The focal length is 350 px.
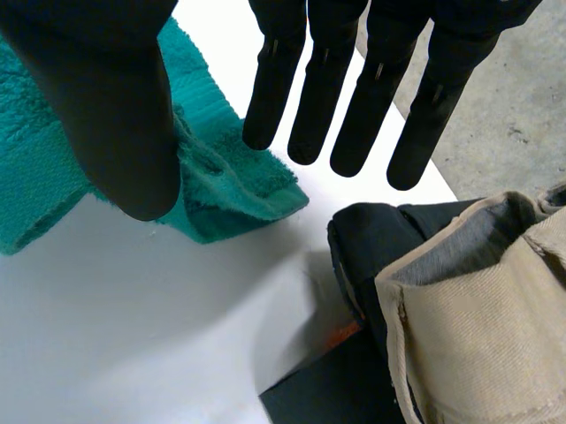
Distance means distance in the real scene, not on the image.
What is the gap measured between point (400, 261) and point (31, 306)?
0.145 m

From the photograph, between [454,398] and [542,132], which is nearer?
[454,398]

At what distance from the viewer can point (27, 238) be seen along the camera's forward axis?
126 millimetres

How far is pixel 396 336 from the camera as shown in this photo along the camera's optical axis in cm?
10.3

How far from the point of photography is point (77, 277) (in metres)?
0.132

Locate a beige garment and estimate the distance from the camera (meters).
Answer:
(478, 328), 0.088 meters

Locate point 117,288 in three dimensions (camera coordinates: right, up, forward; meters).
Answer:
(-0.065, -0.032, 0.139)

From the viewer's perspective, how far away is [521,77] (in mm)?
435

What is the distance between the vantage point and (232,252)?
0.585 feet

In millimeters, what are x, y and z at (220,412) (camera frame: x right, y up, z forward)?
(-25, -85, 144)

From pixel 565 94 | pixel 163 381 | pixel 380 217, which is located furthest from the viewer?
pixel 565 94

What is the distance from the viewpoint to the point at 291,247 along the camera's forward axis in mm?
208

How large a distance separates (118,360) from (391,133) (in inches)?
15.82

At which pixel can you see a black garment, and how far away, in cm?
(380,239), 16.9 cm

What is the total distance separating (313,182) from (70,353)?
184 millimetres

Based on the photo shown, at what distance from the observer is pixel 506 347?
0.086 metres

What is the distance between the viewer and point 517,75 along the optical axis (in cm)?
43.6

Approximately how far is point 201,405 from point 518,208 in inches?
8.29

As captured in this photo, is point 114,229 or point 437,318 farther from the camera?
point 114,229
